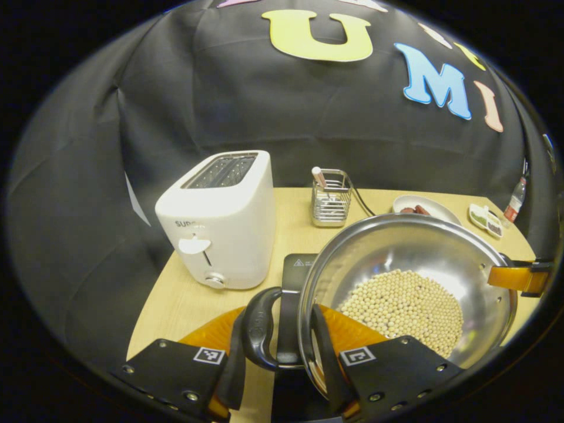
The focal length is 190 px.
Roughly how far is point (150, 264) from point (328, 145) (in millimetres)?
752

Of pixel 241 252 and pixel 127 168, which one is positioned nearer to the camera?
pixel 241 252

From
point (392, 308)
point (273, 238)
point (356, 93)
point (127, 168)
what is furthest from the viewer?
point (127, 168)

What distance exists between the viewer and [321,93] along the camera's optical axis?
1.354 ft

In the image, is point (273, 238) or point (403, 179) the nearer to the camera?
point (273, 238)

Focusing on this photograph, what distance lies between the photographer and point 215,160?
0.311 metres

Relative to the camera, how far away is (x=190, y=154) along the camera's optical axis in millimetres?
517

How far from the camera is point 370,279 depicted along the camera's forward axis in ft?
0.661

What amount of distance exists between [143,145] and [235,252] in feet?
1.803

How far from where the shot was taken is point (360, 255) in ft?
0.670

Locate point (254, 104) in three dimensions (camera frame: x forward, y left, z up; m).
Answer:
(0.437, 0.078, 0.333)

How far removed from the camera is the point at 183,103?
412mm

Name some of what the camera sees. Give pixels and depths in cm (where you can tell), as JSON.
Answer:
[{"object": "black induction cooktop", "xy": [299, 261], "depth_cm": 25.8}, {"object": "steel pot", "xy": [437, 252], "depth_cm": 19.8}, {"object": "wire utensil holder", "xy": [331, 199]}, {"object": "white toaster", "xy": [220, 223], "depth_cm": 18.4}]

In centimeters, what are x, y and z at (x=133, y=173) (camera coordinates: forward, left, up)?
(49.7, 52.5, 15.4)

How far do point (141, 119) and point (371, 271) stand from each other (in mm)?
729

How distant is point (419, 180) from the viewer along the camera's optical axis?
56.7cm

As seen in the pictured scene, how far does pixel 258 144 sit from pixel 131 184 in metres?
0.493

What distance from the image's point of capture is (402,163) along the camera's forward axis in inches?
21.02
